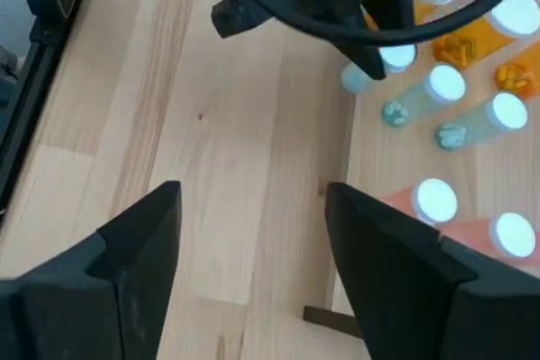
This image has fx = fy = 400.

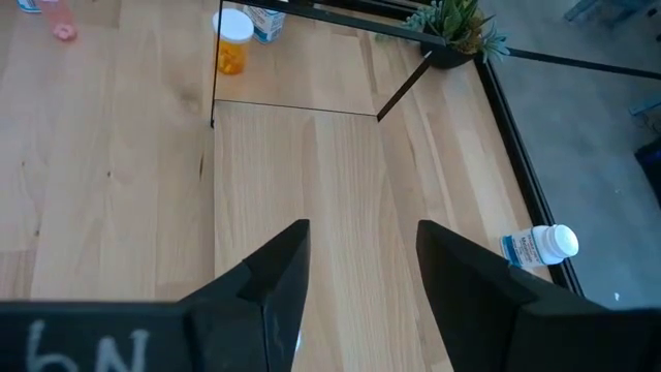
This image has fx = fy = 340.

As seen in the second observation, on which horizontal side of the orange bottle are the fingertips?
Right.

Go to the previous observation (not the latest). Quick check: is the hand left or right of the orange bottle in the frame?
Left.

